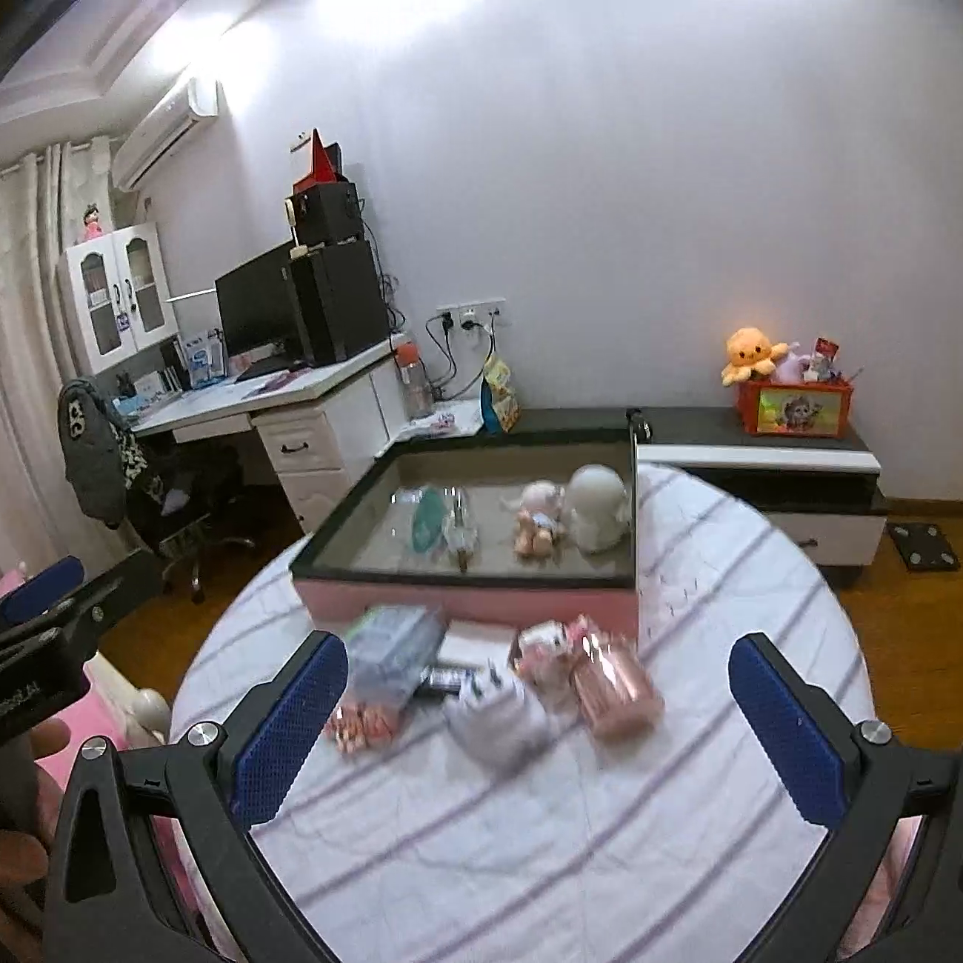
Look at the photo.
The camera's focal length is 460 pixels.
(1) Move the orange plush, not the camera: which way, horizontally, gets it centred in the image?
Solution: left
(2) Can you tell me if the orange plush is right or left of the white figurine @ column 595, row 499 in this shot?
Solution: right
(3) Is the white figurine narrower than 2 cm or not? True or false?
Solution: False.
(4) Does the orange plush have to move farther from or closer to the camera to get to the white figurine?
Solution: closer
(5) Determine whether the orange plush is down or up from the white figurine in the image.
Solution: up
